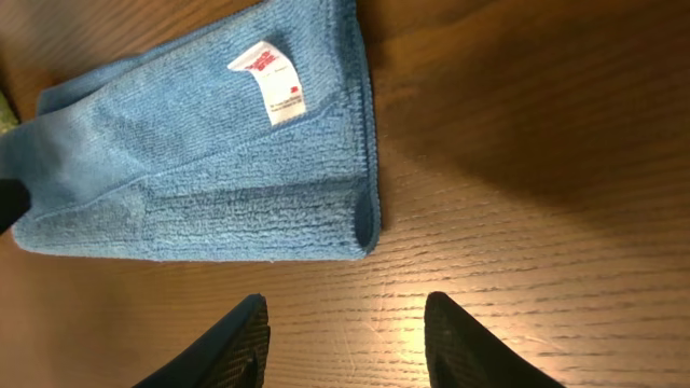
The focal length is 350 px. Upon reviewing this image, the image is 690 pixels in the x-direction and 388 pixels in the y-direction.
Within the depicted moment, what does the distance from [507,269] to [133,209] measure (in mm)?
211

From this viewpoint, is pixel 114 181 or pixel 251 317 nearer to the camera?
pixel 251 317

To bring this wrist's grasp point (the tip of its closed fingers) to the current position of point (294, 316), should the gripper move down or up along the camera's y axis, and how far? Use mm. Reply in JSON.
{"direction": "down", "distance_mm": 30}

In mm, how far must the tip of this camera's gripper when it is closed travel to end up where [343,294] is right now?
75

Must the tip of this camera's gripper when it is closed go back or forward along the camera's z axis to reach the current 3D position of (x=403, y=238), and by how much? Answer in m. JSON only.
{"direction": "forward", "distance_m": 0.055}

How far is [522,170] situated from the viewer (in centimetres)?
12.5

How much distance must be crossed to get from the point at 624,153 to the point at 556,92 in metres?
0.029

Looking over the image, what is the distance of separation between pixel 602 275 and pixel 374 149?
0.093 meters

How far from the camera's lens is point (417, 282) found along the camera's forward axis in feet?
0.490

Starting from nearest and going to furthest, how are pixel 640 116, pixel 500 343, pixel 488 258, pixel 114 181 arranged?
pixel 500 343
pixel 640 116
pixel 488 258
pixel 114 181

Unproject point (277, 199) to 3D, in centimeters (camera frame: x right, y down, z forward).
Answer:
(-3.0, 0.3, 16.2)

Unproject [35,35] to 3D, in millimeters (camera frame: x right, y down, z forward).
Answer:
(-241, -124, 273)

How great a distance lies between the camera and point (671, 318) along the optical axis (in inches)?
4.34

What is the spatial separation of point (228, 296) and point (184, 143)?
92mm

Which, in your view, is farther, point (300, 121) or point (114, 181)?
point (114, 181)

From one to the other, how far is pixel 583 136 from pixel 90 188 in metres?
0.277

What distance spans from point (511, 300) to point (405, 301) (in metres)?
0.042

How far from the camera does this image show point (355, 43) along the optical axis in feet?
0.454

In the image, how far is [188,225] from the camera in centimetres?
18.7

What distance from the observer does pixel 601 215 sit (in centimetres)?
11.5

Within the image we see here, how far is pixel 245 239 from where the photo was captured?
0.167m

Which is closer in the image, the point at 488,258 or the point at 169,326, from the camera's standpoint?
the point at 488,258

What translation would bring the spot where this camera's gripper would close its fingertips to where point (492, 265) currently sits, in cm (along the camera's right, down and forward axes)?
(5.8, -0.7, 3.9)

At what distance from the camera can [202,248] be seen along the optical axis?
0.601 ft

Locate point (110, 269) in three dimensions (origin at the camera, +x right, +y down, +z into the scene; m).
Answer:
(-0.178, 0.059, 0.266)

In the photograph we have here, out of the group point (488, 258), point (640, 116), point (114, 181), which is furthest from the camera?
point (114, 181)

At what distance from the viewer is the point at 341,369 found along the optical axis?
0.573ft
